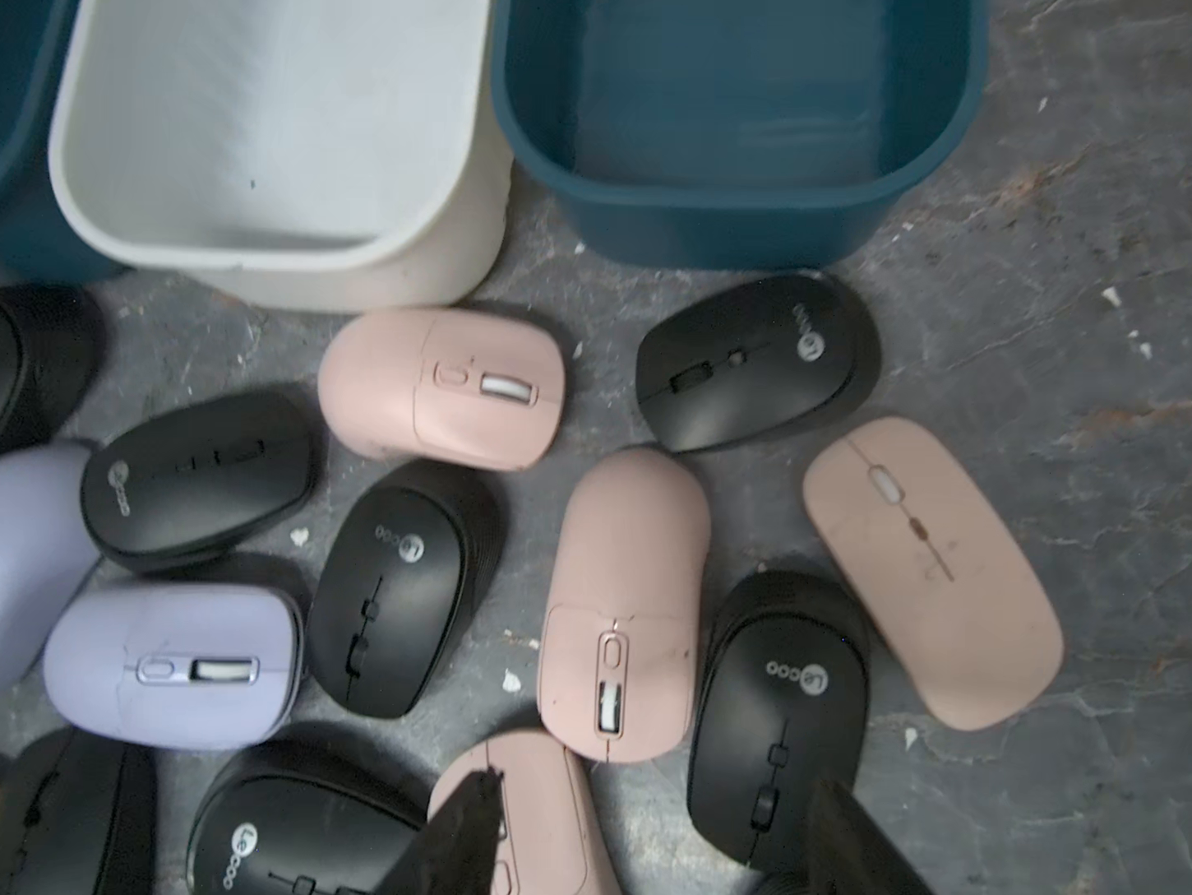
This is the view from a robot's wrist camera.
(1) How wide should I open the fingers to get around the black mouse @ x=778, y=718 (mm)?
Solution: 59
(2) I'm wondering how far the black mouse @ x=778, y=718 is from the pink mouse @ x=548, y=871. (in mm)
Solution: 91
